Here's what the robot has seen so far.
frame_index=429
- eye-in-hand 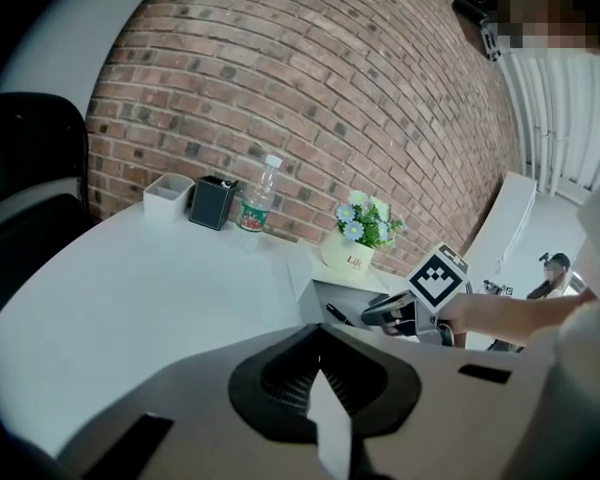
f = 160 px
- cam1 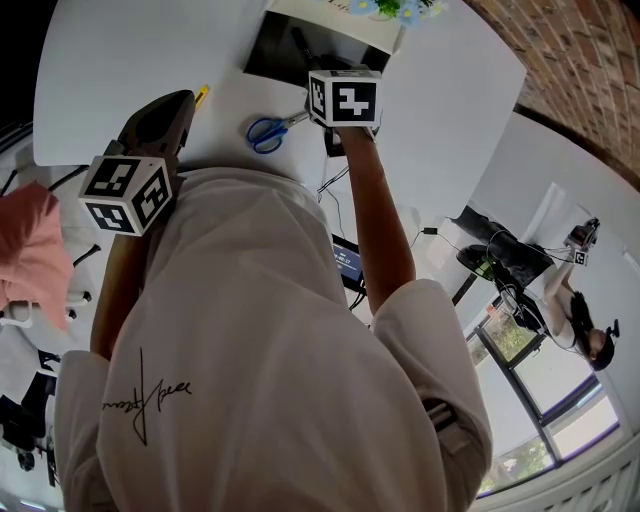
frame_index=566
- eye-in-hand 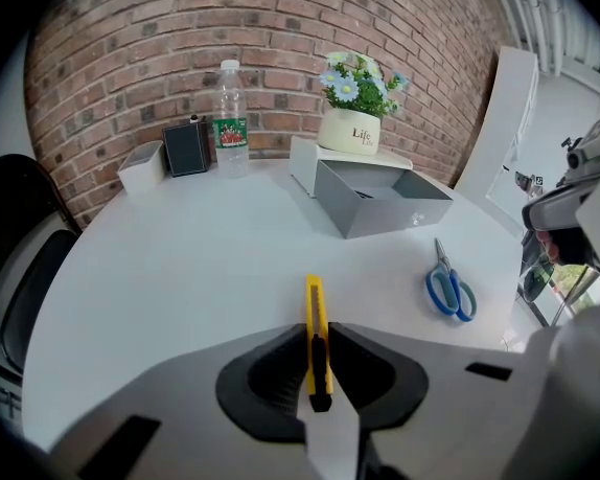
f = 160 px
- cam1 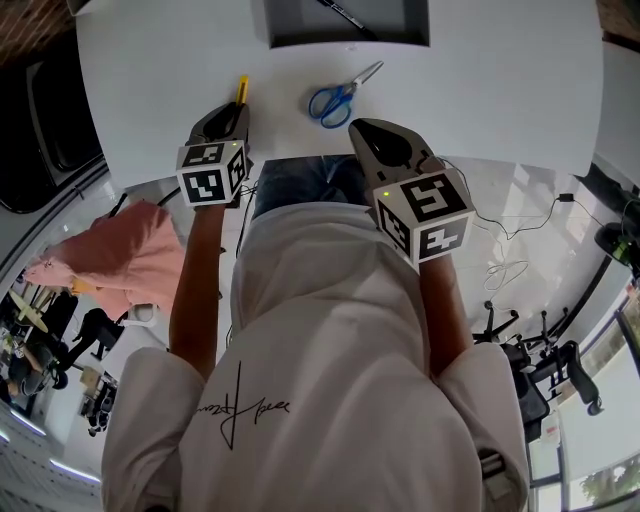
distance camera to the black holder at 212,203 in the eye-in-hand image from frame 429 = 37.1 centimeters.
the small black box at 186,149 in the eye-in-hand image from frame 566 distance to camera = 29.4 centimeters.
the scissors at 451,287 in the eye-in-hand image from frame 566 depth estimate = 12.7 centimeters.
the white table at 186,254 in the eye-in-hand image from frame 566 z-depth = 15.5 centimeters.
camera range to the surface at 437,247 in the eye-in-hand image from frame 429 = 16.8 centimeters.
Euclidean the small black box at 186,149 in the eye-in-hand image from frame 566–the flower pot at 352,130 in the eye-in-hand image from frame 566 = 35.5 centimeters.
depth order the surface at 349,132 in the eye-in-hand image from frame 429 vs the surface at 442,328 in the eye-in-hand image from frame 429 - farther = The surface at 349,132 in the eye-in-hand image from frame 429.
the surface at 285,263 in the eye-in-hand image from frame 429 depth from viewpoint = 42.4 centimeters.
